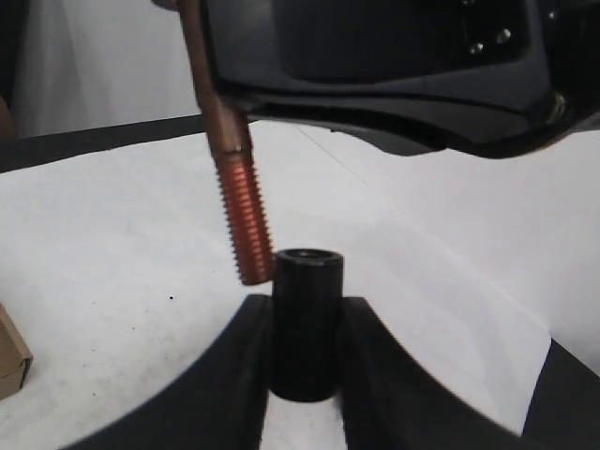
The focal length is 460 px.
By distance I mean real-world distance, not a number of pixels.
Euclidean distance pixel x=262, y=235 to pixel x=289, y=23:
4 cm
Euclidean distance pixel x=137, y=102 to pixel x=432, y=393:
119 cm
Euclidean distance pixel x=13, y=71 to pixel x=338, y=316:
160 cm
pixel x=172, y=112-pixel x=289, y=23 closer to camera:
Pixel x=289, y=23
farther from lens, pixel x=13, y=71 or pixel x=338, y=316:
Pixel x=13, y=71
